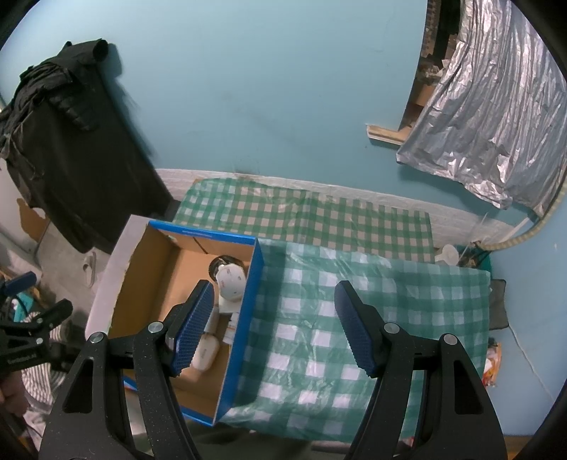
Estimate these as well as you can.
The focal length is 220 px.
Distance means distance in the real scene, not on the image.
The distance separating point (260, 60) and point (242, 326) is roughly 64.0 cm.
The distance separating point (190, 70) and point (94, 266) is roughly 145.7 cm.
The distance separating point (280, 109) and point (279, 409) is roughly 76.7 cm.
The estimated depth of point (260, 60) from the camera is 47.4 cm.
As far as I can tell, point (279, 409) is 28.1 cm from the camera.
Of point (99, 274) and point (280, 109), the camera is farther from point (99, 274).
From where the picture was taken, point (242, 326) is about 30.8 cm away.
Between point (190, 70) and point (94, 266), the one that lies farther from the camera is point (94, 266).
